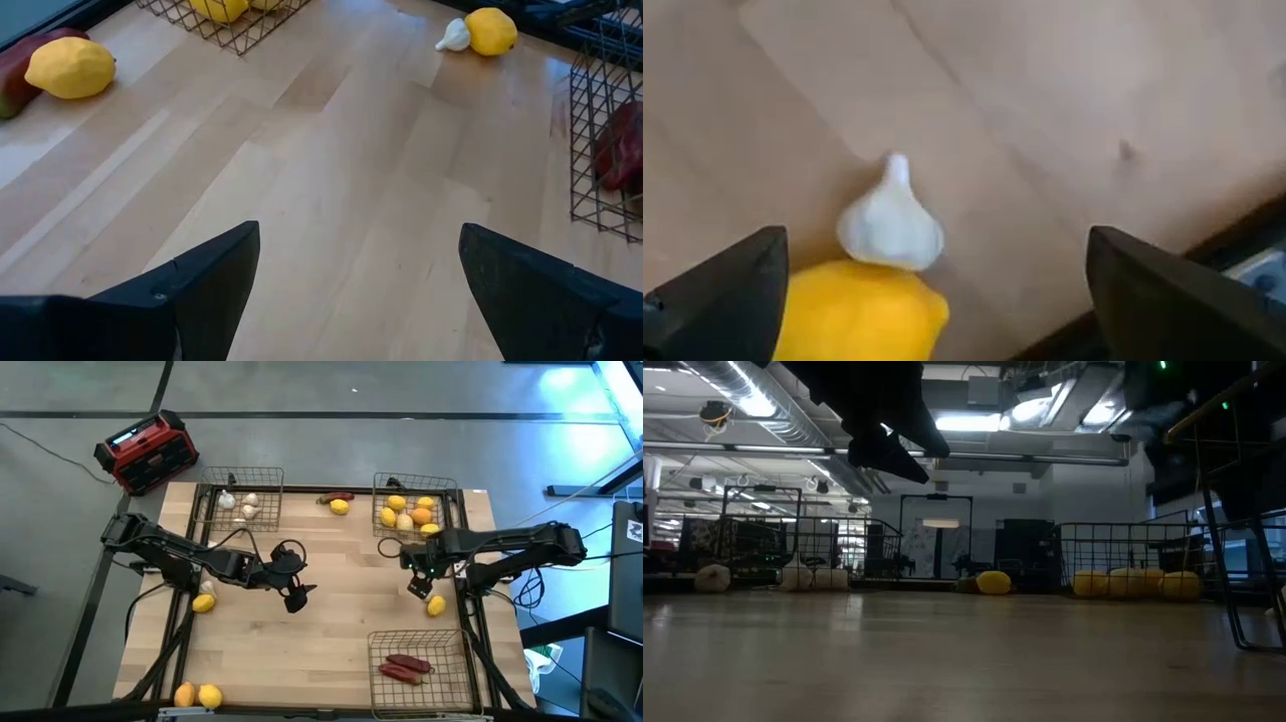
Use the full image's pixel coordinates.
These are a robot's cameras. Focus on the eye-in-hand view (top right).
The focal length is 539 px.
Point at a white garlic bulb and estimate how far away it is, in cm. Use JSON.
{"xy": [894, 228], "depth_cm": 18.1}
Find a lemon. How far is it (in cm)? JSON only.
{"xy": [857, 325], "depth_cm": 17.9}
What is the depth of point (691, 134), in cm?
19.5
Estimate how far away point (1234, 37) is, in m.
0.184
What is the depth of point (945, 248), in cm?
21.3
